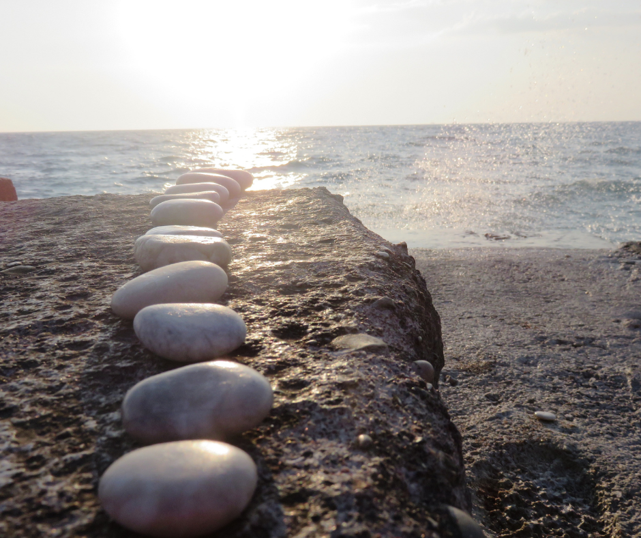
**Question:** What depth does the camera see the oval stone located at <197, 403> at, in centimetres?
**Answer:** about 23.1 centimetres

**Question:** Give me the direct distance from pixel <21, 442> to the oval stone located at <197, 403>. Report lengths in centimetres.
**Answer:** about 7.3 centimetres

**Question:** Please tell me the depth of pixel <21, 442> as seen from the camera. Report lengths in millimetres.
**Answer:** about 232 millimetres

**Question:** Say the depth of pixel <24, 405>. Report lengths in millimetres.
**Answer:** about 237 millimetres

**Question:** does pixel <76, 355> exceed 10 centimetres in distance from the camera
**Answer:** yes

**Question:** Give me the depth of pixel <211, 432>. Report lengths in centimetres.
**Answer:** about 23.0 centimetres

